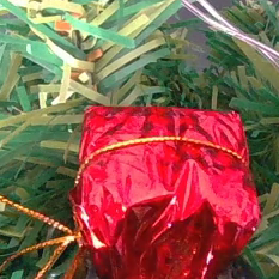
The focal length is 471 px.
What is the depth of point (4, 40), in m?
0.11
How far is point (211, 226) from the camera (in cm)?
8.2
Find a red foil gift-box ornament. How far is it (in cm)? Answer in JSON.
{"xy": [163, 209], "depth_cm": 8.1}
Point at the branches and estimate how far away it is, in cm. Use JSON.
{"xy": [7, 183], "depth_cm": 11.3}
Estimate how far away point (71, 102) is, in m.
0.11
